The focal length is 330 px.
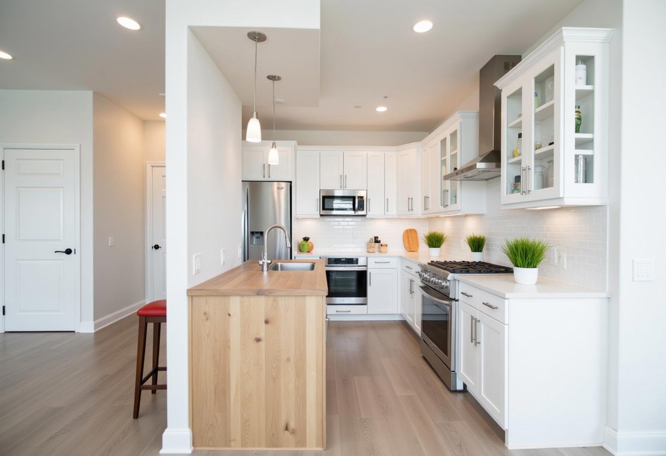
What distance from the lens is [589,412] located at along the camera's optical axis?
1951 millimetres

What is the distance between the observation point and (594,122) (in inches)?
77.2

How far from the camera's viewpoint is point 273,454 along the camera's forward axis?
1908 mm

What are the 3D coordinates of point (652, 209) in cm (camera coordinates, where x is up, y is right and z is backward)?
(11, 180, -188)

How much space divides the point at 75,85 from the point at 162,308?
314cm

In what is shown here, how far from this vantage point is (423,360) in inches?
127

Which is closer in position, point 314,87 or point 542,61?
point 542,61

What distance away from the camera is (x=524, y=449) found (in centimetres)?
195

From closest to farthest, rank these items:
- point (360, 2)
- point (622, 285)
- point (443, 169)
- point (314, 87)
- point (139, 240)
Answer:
point (622, 285) < point (360, 2) < point (314, 87) < point (443, 169) < point (139, 240)

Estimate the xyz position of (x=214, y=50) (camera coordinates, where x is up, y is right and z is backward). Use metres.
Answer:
(1.19, -0.79, -2.23)

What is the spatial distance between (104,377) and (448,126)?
4.06 m

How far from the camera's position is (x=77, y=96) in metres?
3.95

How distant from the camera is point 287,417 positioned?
6.37ft

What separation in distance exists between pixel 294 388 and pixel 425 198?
10.4 feet

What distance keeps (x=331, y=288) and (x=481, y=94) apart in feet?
9.42

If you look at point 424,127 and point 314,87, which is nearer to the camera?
point 314,87

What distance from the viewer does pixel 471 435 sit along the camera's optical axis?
208cm

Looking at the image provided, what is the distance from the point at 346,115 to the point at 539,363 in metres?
3.62

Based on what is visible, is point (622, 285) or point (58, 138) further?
point (58, 138)

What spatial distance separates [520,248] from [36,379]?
3969 millimetres

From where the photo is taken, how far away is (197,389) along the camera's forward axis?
194cm

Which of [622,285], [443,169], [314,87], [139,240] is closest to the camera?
[622,285]

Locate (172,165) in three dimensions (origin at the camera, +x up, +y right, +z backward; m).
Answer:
(0.36, -0.93, -1.93)
